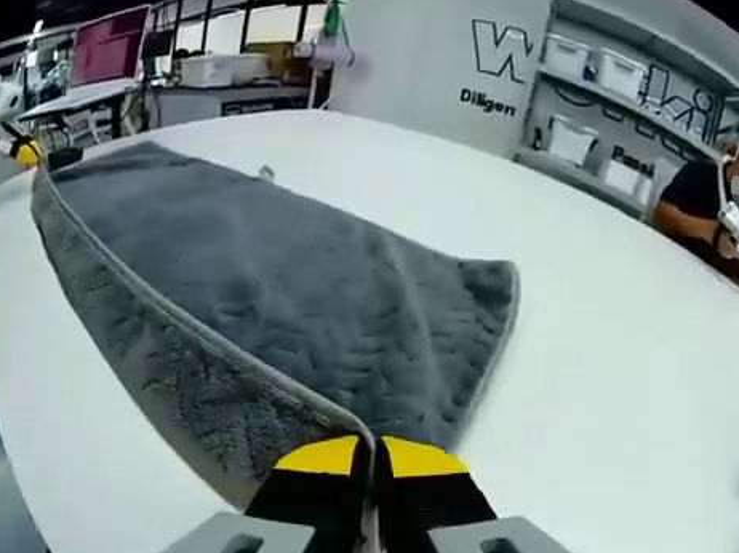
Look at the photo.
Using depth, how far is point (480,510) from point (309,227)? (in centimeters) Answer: Estimated: 29.7 cm.
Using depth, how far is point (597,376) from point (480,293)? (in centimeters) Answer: Estimated: 12.5 cm.
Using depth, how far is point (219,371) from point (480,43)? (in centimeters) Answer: Estimated: 286.5 cm.
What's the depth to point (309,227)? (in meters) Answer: Somewhere near 0.328 m.
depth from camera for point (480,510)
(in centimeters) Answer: About 6.2 cm from the camera.
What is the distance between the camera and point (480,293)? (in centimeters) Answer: I'd say 27.5 cm.
